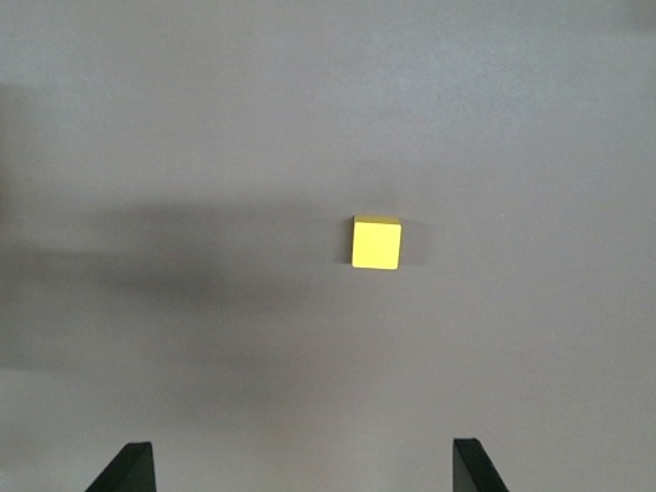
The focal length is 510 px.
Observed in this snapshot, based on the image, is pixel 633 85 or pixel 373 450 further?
pixel 373 450

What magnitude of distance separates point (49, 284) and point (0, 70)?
24.7 centimetres

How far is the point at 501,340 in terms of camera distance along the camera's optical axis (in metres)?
0.604

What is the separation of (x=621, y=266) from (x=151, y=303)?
21.94 inches

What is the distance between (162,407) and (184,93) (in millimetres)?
391

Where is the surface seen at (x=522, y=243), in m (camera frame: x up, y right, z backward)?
(0.003, 0.223, -0.576)

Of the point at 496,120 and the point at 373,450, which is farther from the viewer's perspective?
the point at 373,450

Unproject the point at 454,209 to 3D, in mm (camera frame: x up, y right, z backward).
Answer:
(41, 143, -572)

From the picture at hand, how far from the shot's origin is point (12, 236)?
2.005 feet

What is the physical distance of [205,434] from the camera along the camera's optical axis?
660 mm

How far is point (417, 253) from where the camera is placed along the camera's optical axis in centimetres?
58.7

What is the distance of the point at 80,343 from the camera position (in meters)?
0.639

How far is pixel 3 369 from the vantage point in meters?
0.655

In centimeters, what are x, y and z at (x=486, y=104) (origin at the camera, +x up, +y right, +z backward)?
(15.1, 16.9, -54.4)

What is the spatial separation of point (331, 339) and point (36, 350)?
0.378 meters

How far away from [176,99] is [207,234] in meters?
0.153

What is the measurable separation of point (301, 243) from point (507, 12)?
32.7 cm

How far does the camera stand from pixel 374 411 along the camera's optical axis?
63.7 centimetres

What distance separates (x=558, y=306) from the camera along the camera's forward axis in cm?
59.0

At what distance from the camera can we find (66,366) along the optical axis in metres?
0.648
